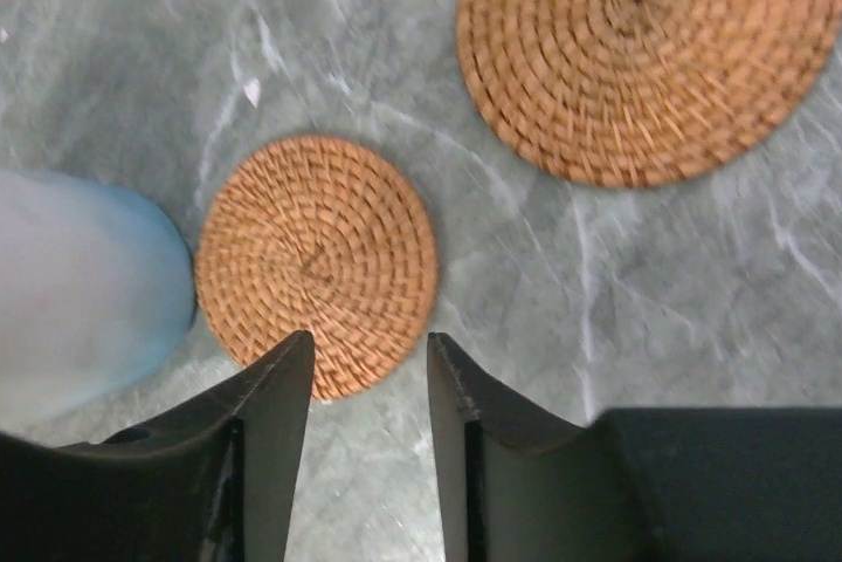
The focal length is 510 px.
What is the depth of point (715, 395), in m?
0.159
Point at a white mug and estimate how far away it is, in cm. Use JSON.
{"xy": [40, 281], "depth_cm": 13.9}
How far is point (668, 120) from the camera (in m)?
0.150
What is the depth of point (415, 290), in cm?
17.8
